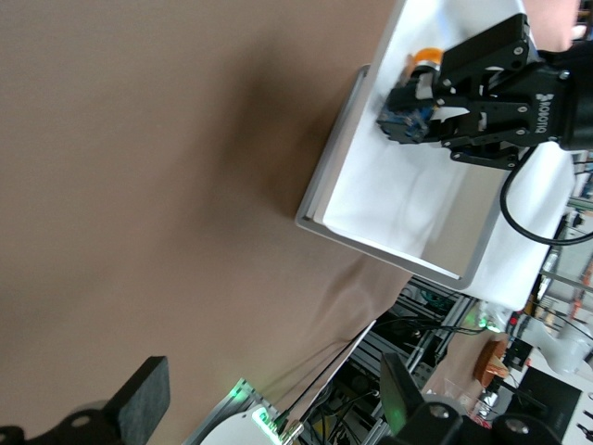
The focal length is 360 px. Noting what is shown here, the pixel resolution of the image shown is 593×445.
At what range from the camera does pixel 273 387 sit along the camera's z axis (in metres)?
0.706

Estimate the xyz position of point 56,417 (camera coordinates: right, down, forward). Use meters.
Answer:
(-0.287, 0.226, 0.421)

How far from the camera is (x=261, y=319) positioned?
0.619 meters

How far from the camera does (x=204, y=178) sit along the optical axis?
458 mm

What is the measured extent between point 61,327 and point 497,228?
49.4 centimetres

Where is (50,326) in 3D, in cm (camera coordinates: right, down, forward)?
(-26.9, 10.8, 38.5)

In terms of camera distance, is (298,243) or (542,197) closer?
(542,197)

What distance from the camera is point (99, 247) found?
396 mm

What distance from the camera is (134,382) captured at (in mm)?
127

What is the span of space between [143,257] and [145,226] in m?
0.039

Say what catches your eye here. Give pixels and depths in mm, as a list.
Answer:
- drawer [389, 205]: 377 mm
- button [423, 57]: 324 mm

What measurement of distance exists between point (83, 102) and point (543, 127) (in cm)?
40.3

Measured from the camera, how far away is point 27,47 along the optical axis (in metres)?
0.303

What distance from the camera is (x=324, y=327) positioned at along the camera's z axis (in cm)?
76.3

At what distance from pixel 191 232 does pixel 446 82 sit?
341 mm

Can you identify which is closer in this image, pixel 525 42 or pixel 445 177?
pixel 525 42

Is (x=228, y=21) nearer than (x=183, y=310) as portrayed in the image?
Yes

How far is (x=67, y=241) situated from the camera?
0.371m
